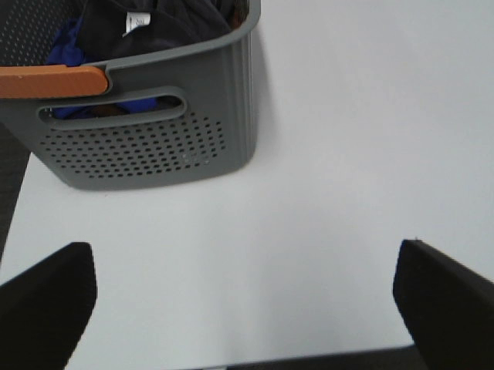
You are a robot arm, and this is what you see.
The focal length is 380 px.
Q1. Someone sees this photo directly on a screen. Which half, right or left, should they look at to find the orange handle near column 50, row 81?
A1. Left

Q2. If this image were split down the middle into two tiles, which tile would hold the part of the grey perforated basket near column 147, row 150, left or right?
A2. Left

